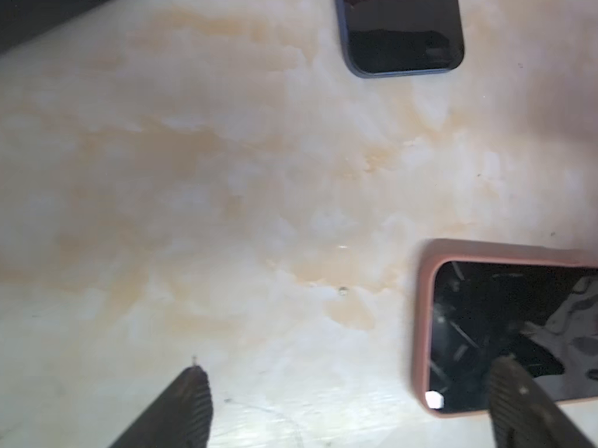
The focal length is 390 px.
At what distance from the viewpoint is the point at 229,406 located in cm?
18.5

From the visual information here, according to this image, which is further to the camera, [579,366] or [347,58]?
[579,366]

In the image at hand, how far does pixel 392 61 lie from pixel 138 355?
0.169 metres

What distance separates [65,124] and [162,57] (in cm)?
4.5

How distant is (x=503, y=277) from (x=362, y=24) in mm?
147

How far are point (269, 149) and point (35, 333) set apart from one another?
0.364ft

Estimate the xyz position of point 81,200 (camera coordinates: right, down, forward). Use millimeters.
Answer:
(-85, -10, 167)

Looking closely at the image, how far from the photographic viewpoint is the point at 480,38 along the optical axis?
20.9 centimetres

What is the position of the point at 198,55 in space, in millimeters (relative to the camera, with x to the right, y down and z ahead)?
(-44, -72, 174)

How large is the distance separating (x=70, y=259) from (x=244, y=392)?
3.46 inches

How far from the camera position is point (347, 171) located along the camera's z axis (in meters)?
0.193

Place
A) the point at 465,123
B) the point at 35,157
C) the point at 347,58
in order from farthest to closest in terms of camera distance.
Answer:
the point at 465,123
the point at 347,58
the point at 35,157

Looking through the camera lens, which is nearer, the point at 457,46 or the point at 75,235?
the point at 75,235

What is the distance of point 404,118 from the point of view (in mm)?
199

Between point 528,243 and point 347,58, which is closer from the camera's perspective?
point 347,58

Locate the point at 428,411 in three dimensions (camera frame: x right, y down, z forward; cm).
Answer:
(6.7, 8.7, 20.5)

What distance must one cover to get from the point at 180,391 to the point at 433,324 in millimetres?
143

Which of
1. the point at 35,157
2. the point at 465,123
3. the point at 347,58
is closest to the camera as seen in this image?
the point at 35,157

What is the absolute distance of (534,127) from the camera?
220 millimetres

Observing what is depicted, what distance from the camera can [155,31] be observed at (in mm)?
170

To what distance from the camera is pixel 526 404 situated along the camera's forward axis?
8.0cm

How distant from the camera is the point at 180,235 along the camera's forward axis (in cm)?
17.7

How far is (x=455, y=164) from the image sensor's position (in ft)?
0.681
